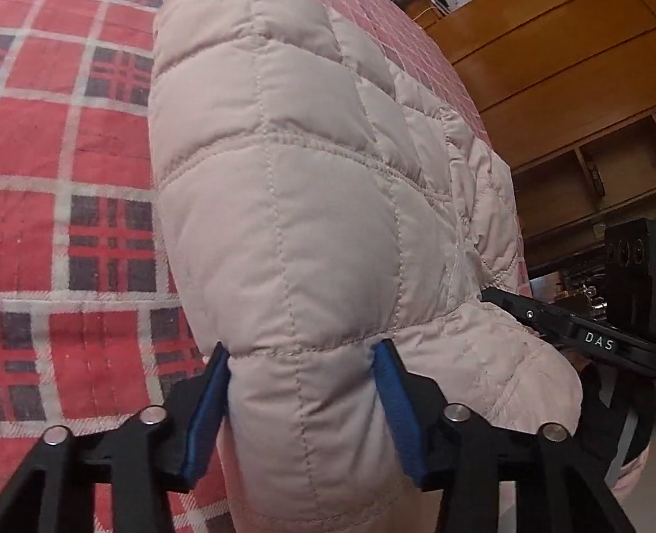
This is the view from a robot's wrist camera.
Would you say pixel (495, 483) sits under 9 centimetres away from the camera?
Yes
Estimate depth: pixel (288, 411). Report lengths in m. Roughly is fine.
0.09 metres
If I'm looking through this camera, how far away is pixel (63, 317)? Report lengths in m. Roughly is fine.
0.10 metres
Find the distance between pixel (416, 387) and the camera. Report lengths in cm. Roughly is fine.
9 centimetres
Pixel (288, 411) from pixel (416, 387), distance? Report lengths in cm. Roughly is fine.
4 centimetres
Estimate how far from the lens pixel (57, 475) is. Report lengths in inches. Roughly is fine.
2 inches
